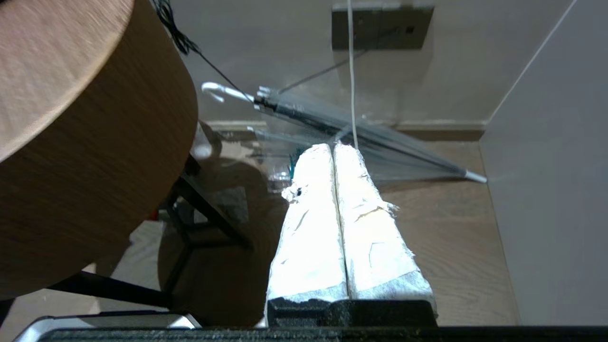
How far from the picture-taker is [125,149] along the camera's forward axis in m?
0.28

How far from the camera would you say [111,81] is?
0.25 meters

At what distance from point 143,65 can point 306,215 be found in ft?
0.90

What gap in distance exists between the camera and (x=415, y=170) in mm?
757

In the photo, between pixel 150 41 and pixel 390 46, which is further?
pixel 390 46

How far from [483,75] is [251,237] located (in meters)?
0.65

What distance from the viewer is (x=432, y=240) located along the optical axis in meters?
0.74

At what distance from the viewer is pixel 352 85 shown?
685 mm

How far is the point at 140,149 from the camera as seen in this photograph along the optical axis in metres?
0.30

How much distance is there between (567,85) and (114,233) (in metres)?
0.69

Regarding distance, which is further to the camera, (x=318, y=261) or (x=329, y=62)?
(x=329, y=62)

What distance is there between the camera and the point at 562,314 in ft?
1.72

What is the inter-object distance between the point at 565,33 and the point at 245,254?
766 millimetres

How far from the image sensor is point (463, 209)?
761mm

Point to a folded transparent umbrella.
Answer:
[351, 128]

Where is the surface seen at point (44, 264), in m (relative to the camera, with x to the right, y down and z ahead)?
(-0.239, 0.083, 0.279)

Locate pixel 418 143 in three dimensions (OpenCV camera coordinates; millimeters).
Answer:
(277, -74, 743)
